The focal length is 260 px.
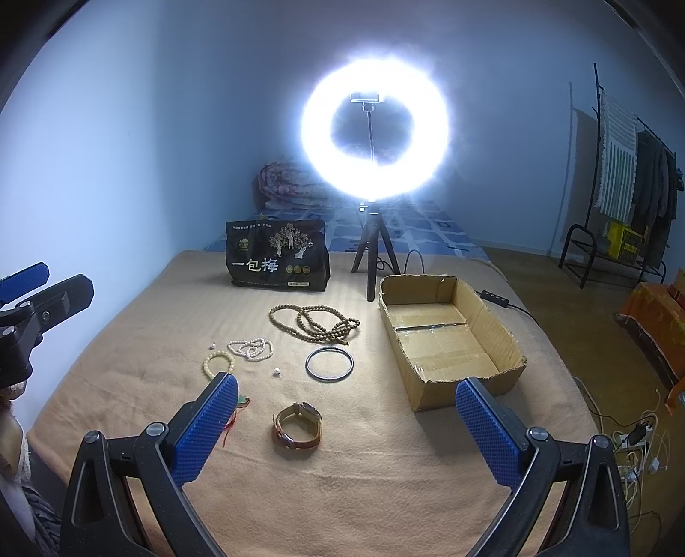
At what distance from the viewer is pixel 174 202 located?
674 mm

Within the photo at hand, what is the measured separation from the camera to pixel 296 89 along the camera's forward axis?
128.4 centimetres

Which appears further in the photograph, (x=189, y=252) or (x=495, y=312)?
(x=189, y=252)

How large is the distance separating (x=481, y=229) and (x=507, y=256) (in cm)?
28.2

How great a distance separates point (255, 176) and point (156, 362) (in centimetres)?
115.5

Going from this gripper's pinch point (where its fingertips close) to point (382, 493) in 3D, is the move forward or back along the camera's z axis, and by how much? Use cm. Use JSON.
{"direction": "forward", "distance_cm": 9.3}

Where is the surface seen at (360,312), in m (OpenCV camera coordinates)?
(0.031, 0.027, 0.511)

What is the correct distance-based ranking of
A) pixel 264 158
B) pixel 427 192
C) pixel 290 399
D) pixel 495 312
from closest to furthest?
pixel 290 399
pixel 495 312
pixel 264 158
pixel 427 192

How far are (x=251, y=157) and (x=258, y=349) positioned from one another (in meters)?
1.129

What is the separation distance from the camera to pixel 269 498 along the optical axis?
0.702 feet

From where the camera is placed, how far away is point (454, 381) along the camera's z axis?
274 millimetres

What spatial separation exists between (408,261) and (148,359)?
66.5 centimetres

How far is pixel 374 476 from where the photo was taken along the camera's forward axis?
241 mm

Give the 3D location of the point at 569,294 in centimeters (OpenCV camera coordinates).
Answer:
(143.3, -2.2, 122.6)

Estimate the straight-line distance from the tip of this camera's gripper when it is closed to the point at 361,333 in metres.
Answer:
0.328

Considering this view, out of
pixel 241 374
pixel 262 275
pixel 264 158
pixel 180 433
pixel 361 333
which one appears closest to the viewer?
pixel 180 433

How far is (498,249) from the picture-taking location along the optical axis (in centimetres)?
178.5

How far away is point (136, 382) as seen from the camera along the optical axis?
0.326 meters

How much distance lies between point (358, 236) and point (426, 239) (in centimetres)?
25.0

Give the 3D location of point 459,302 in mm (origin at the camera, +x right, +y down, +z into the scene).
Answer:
(231, 9, 495)

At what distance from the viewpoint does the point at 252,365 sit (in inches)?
15.20

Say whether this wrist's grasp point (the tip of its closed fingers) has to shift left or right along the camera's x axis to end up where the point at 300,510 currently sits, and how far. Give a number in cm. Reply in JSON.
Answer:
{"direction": "left", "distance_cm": 4.7}

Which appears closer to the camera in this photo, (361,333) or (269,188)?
(361,333)

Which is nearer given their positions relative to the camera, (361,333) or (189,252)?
(361,333)

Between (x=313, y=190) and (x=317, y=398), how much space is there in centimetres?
112.9

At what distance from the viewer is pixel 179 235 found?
0.726m

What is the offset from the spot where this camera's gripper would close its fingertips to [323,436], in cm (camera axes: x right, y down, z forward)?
(-2.6, 13.1, 15.7)
